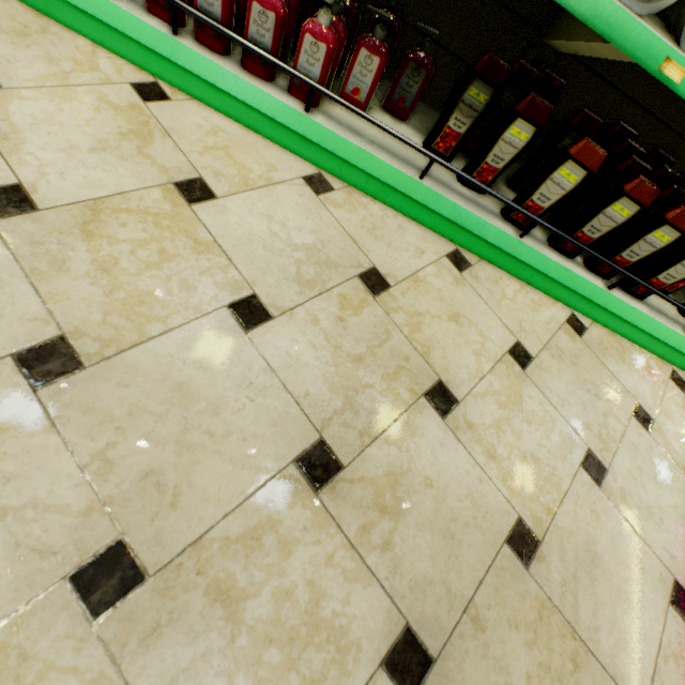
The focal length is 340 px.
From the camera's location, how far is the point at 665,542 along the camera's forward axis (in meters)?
1.15

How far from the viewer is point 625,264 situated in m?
1.38

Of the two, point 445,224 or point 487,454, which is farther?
point 445,224

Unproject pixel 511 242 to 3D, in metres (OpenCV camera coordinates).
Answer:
(0.66, -0.39, 1.35)

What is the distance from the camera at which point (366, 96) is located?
1.25m

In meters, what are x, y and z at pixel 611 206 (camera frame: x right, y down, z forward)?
(0.95, -0.48, 1.21)

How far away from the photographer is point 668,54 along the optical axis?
828 mm

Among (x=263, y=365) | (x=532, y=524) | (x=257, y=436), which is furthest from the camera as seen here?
(x=532, y=524)

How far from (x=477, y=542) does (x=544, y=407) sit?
0.56 m

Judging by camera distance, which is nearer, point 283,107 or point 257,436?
point 257,436

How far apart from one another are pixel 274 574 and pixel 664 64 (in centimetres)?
149

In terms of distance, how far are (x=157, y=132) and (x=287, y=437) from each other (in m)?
1.05

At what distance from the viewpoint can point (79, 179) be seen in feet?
3.04

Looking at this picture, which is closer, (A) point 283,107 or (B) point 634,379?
(A) point 283,107

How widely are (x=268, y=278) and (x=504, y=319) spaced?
918 mm

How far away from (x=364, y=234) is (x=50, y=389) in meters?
1.00

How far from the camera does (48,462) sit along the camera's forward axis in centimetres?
65

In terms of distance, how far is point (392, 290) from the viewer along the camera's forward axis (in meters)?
1.18

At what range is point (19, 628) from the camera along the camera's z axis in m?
0.55

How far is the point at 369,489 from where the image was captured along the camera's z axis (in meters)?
0.86

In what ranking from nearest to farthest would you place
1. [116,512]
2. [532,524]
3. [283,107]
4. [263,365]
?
[116,512] → [263,365] → [532,524] → [283,107]

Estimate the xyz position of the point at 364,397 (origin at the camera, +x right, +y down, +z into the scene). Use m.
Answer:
(0.06, 0.15, 0.96)

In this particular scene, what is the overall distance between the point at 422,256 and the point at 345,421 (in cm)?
74
